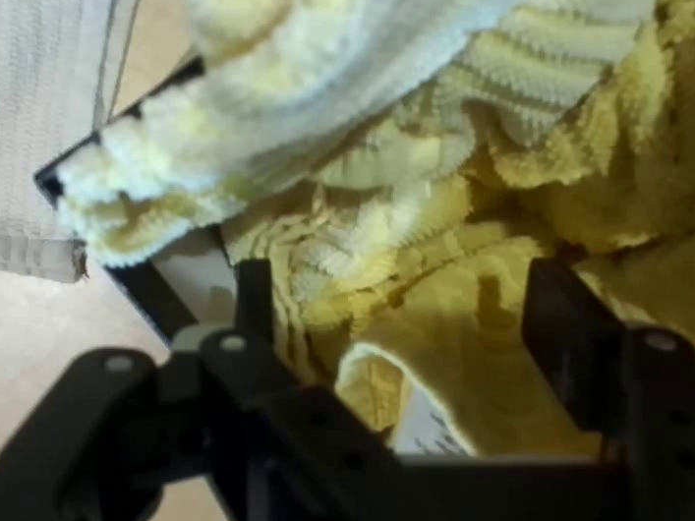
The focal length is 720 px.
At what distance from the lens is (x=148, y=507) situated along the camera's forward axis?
0.117 metres

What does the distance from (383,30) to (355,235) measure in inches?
2.26

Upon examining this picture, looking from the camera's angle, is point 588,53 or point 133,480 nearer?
point 133,480

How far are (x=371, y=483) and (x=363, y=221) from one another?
0.095 metres

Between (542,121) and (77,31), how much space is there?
0.508 ft

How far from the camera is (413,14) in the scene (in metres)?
0.130

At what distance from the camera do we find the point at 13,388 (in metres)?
0.283

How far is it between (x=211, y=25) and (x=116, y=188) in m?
0.037

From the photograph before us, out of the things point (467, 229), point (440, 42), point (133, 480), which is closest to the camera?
point (133, 480)

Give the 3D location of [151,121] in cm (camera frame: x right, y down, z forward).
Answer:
(-3.6, -2.6, 12.9)

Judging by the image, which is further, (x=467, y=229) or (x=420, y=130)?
(x=467, y=229)

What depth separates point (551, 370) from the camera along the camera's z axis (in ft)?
0.534

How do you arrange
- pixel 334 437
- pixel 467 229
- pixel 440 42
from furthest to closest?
pixel 467 229 > pixel 440 42 > pixel 334 437

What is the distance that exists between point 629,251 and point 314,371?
84mm

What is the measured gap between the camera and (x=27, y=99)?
238mm

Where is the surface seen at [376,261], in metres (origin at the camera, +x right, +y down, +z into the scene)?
(0.007, 0.000, 0.181)

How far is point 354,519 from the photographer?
3.01 inches

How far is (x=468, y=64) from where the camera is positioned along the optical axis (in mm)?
149

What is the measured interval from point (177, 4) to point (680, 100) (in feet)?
0.496

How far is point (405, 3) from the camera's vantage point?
127mm

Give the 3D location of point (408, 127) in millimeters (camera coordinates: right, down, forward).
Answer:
(13, -29, 159)

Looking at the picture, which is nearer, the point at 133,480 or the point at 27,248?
the point at 133,480

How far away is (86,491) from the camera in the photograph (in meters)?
0.091
